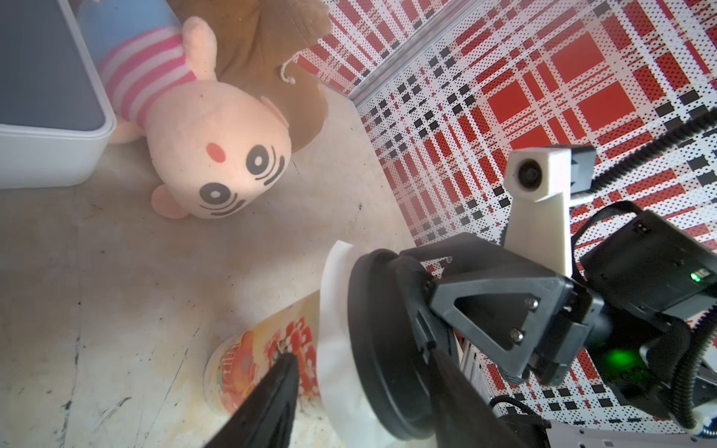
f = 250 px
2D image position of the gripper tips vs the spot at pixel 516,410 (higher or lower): Higher
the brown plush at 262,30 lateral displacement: Left by 99mm
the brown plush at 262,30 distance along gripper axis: 241mm
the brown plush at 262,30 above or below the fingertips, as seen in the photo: Above
